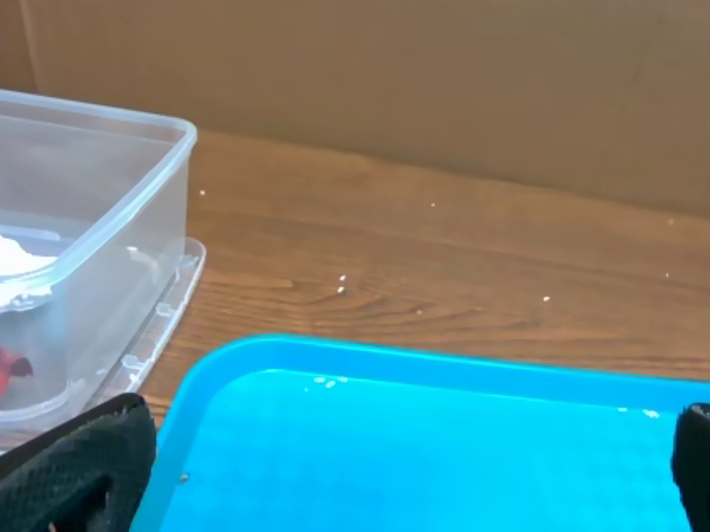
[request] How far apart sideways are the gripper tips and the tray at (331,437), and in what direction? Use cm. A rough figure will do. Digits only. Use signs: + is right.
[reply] -4
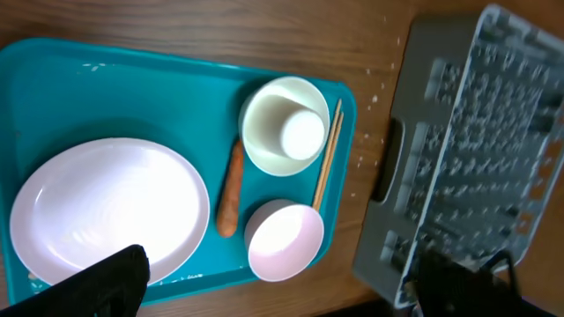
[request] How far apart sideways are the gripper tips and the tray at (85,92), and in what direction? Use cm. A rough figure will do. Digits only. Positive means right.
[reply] -19
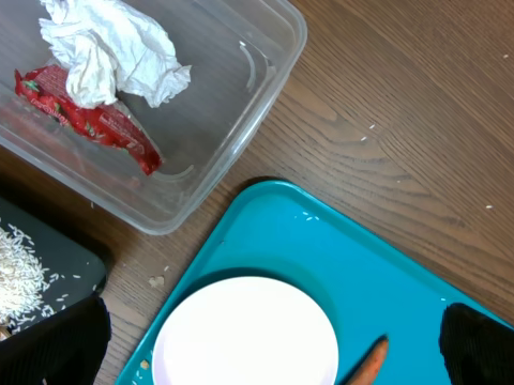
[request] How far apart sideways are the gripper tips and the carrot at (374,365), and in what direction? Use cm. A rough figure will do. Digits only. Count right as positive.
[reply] +11
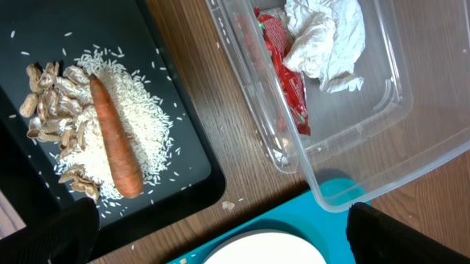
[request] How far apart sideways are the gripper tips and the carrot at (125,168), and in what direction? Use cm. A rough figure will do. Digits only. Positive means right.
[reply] -10
